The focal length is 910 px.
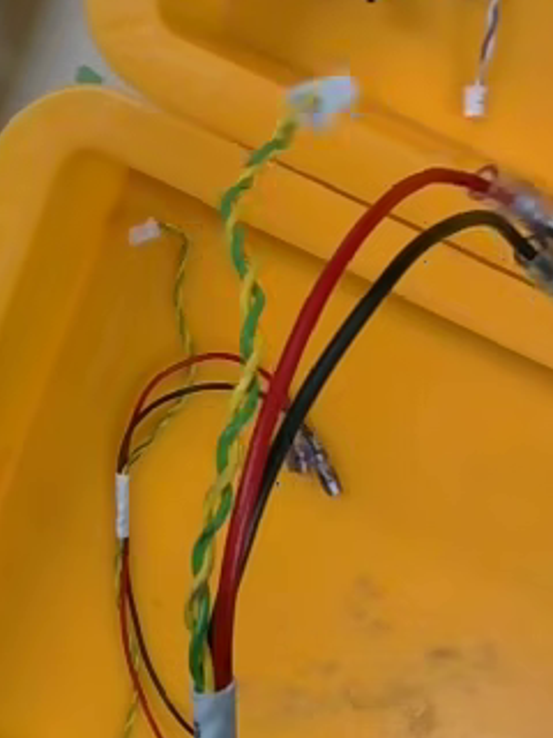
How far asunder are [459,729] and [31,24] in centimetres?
27.4

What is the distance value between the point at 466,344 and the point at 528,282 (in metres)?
0.072

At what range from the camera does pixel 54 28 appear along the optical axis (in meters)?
0.269

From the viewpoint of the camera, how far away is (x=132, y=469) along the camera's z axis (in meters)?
0.303

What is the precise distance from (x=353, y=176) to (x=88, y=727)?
0.775ft

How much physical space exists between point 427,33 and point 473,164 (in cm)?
3.9

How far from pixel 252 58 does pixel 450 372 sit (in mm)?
111

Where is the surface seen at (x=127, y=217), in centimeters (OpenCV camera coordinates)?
(-4.6, -4.6, 28.0)

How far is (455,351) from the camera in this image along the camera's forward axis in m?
0.284

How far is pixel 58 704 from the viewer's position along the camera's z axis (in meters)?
0.334

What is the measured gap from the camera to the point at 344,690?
1.054 feet

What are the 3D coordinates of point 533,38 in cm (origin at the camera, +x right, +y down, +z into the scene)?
(7.0, -9.0, 25.7)

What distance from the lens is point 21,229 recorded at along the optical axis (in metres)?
0.217

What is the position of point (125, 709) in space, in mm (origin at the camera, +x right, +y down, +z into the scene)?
(-56, 127, 332)

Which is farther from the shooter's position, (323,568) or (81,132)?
(323,568)

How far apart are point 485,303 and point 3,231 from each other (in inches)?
4.54

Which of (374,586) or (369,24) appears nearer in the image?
(369,24)

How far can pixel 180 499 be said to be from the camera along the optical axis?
1.001ft

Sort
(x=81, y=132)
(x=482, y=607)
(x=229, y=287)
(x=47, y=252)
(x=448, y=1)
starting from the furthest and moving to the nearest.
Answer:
(x=482, y=607) → (x=229, y=287) → (x=448, y=1) → (x=47, y=252) → (x=81, y=132)

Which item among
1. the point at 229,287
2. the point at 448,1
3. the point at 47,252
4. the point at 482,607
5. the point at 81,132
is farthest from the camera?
the point at 482,607

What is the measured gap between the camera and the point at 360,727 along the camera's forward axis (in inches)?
12.80

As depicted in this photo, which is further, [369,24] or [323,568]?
[323,568]

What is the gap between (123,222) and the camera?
280 mm
